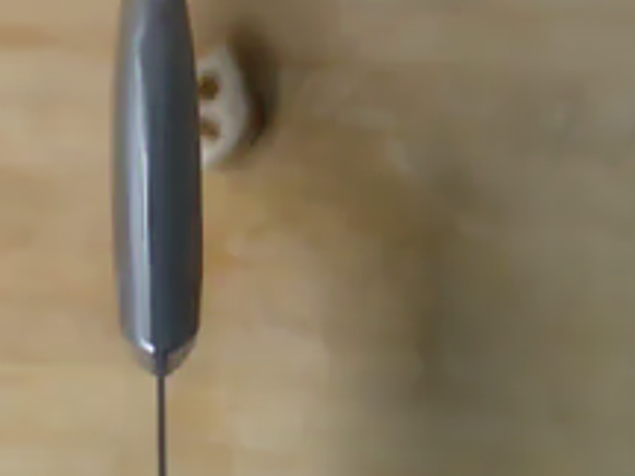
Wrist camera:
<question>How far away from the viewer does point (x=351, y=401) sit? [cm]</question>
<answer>40.3 cm.</answer>
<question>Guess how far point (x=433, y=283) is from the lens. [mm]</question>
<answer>396 mm.</answer>
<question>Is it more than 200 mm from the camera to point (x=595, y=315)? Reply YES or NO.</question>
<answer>YES.</answer>
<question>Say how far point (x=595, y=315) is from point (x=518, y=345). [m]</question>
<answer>0.023 m.</answer>
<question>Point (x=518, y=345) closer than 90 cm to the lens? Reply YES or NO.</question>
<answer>YES.</answer>
